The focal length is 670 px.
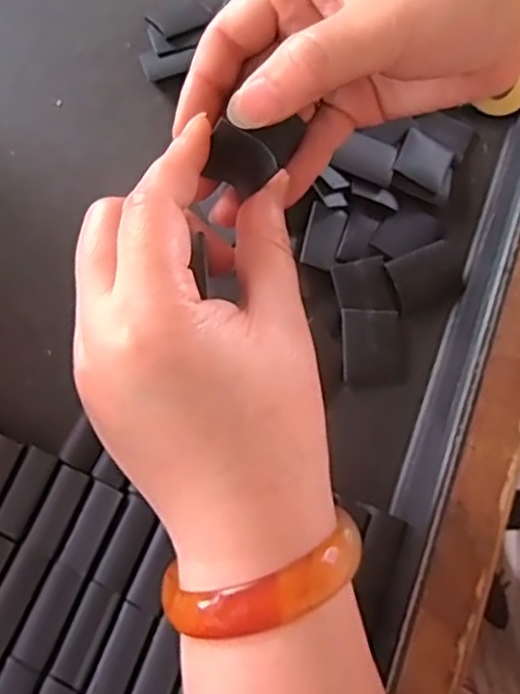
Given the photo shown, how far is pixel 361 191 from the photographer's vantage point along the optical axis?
0.319m

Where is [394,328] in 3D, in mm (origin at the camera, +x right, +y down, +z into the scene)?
(61, -11, 319)

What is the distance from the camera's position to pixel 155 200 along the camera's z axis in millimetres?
194

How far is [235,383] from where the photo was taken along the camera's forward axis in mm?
192

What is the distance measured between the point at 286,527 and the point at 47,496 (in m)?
0.121

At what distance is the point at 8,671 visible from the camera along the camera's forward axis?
0.886ft

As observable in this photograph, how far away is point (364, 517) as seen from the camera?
0.293 metres

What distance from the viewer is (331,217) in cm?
31.9

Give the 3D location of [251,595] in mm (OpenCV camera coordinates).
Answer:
(-3, 64, 203)

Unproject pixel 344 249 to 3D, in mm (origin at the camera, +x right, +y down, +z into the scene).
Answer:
(40, -47, 318)

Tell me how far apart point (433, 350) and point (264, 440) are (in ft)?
0.488

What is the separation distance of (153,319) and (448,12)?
0.129 m

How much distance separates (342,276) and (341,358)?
0.036 metres

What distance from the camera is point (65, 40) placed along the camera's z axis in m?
0.344

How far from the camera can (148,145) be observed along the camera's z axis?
33.2 cm

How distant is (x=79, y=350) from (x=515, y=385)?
222mm

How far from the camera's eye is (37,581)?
0.274 metres
